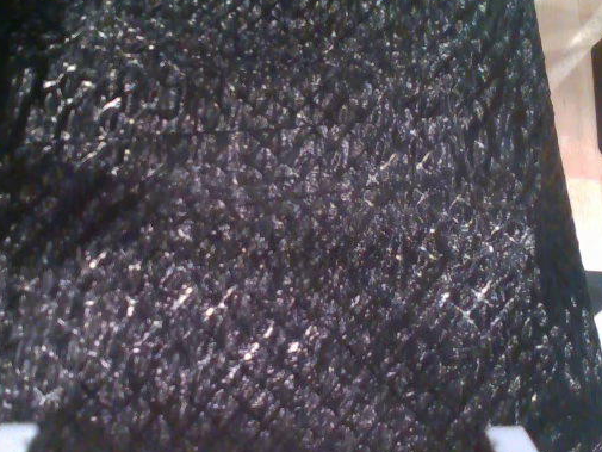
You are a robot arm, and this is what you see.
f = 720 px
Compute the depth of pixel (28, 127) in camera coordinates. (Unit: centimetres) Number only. 22.4
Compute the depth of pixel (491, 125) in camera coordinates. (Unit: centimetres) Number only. 27.3
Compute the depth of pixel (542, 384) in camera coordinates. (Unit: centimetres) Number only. 24.1
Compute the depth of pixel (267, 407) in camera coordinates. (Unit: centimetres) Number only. 21.7
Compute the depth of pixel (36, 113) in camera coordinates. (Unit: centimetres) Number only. 22.6
